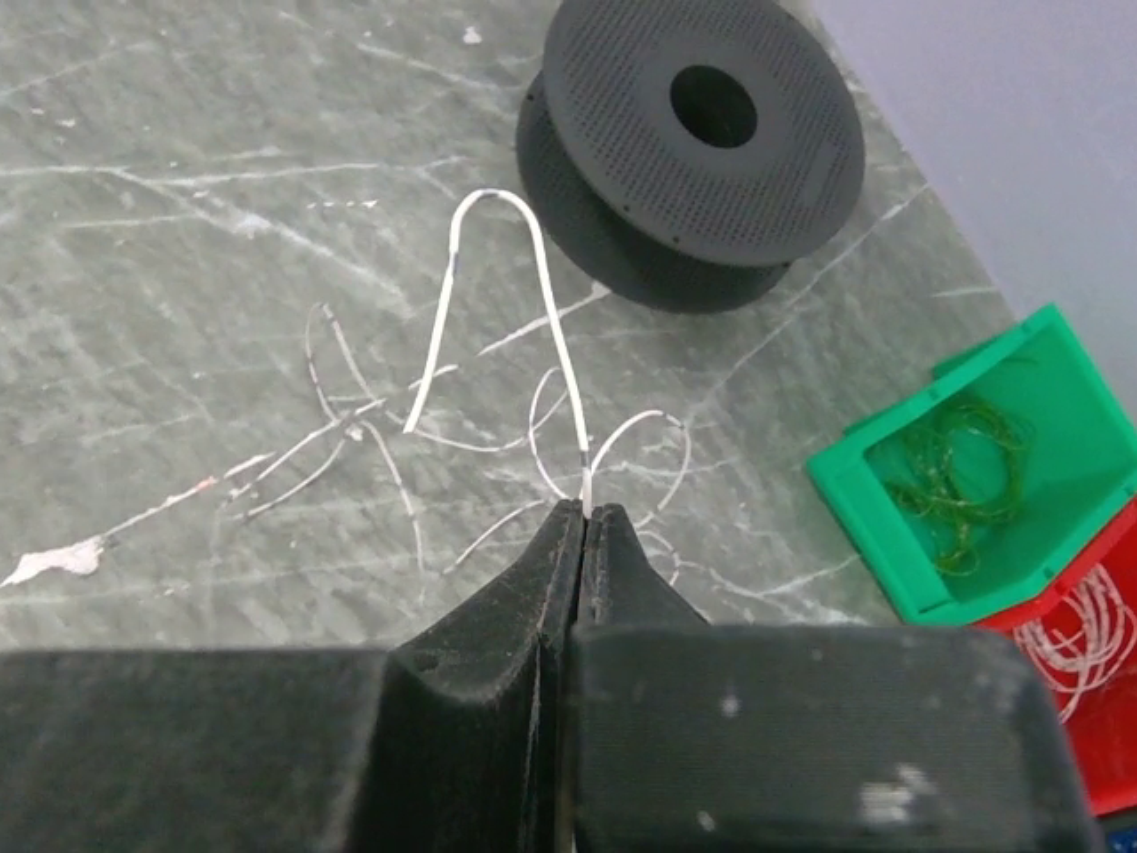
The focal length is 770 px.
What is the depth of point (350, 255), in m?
0.41
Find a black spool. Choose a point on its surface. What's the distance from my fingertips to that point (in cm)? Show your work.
Where the fingertips would meet: at (591, 520), depth ≈ 14.9 cm
Black spool: at (688, 141), depth ≈ 41.9 cm
Ahead = object depth − fingertip depth = 41.9 − 14.9 = 27.0 cm
Right of the fingertips ≈ 4.2 cm
Down from the fingertips ≈ -17.2 cm
Straight-line distance = √(ahead² + right² + down²) = √(27.0² + 4.2² + (-17.2)²) = 32.3 cm
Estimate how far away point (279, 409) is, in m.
0.37
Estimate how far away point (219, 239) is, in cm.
38.3
